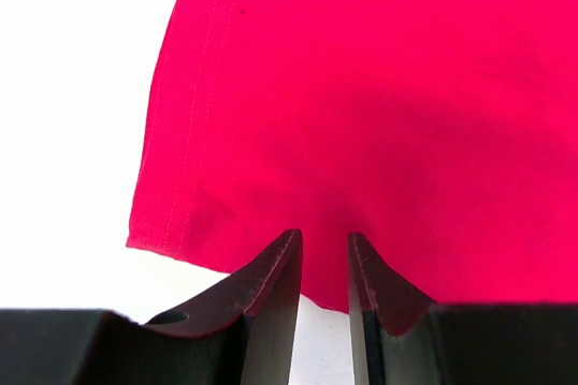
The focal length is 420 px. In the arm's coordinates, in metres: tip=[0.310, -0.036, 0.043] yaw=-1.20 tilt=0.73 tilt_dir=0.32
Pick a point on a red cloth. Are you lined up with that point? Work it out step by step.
Red cloth: at (464, 97)
Where the gripper would land, going straight down: (324, 222)
Error right in the picture ≈ 0.055 m
Error up in the picture ≈ 0.051 m
Picture right, in the arm's axes = (cos(yaw), sin(yaw)) = (cos(-1.20), sin(-1.20)) = (0.362, -0.932)
Picture up, in the arm's axes = (-sin(yaw), cos(yaw)) = (0.932, 0.362)
Move = error right * picture right + error up * picture up = 0.055 * (0.362, -0.932) + 0.051 * (0.932, 0.362) = (0.067, -0.033) m
New position = tip + move = (0.310, -0.036) + (0.067, -0.033) = (0.377, -0.069) m
Distance to move = sqrt(0.067^2 + (-0.033)^2) = 0.075 m
Lined up (within 0.02 m)? 0.075 >= 0.02, so no
